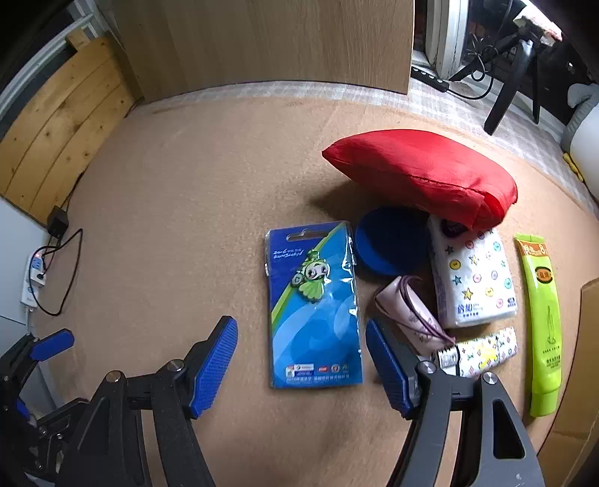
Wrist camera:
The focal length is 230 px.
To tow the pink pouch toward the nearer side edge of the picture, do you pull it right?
yes
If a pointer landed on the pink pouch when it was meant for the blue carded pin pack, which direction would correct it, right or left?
left
